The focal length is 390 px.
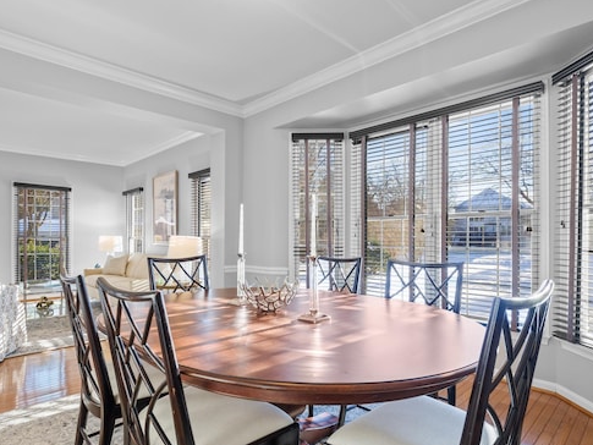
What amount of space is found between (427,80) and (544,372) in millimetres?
2277

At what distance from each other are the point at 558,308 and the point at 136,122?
5.09 metres

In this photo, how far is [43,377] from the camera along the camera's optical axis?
3.00 metres

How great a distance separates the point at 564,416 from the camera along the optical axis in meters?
2.43

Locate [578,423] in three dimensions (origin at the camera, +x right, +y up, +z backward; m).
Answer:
(1.68, -1.20, -2.33)

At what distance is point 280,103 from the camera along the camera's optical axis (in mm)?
4115

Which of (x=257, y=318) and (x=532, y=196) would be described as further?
(x=532, y=196)

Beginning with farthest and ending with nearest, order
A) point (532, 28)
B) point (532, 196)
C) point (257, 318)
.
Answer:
point (532, 196) → point (532, 28) → point (257, 318)

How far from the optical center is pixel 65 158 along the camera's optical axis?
23.3 feet

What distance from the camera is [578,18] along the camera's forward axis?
2245 mm

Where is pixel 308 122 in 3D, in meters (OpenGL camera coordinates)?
(0.12, 1.01, -4.02)

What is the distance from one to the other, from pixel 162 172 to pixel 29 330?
327 centimetres

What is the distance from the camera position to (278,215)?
13.9 feet

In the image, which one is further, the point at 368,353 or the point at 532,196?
the point at 532,196

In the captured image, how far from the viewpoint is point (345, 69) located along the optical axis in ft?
11.2

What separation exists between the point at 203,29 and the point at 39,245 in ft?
19.3

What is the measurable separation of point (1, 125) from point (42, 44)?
9.96ft

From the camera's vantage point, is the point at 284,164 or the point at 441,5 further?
the point at 284,164

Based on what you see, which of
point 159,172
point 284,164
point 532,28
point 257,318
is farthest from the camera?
point 159,172

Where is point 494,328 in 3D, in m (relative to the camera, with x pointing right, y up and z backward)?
(0.47, -0.25, -0.94)

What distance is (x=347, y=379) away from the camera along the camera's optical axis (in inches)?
41.8

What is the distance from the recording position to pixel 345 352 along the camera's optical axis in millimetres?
1297

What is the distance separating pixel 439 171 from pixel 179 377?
9.64 ft
